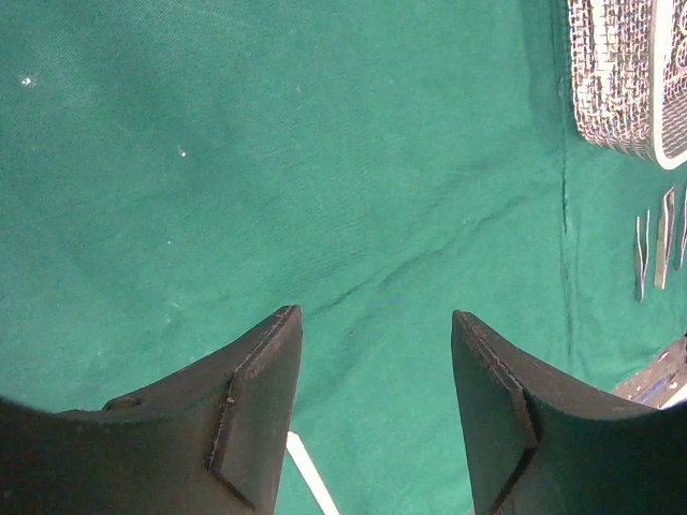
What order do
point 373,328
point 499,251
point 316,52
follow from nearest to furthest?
point 316,52 < point 373,328 < point 499,251

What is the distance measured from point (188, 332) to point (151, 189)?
7.6 cm

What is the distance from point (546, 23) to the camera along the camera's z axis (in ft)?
0.930

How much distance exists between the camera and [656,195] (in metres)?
0.400

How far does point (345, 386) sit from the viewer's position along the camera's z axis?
309 millimetres

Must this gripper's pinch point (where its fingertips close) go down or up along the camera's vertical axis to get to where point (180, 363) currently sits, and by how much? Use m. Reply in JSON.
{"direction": "down", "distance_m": 0.037}

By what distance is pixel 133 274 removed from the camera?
0.741ft

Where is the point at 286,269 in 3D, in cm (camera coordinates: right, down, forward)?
(-3.1, 0.7, 26.0)

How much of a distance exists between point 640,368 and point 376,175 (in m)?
0.434

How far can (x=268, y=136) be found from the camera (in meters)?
0.232

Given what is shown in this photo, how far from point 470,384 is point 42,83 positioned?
0.192 m

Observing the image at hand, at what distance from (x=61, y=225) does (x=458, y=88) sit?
21.7 cm

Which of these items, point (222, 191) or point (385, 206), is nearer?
point (222, 191)

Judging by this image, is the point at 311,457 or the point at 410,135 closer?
the point at 410,135

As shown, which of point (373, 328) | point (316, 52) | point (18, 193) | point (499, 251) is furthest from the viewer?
point (499, 251)

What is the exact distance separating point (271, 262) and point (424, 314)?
0.120 meters

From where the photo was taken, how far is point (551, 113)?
30.9 cm

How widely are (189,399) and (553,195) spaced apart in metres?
0.327

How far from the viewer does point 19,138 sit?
190mm

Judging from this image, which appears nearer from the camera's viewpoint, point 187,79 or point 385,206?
point 187,79

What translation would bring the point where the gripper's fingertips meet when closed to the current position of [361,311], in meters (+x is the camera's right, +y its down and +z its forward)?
(0.002, 0.015, 0.144)

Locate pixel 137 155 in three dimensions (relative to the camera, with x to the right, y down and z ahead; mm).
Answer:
(-89, -45, 210)

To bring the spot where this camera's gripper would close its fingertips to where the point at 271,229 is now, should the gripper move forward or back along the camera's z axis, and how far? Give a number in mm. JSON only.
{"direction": "forward", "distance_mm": 100}

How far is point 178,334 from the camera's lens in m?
0.245

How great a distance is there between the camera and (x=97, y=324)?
0.227 metres

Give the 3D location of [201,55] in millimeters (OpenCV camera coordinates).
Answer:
(-62, -88, 207)

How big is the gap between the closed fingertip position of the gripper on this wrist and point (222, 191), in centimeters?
11.8
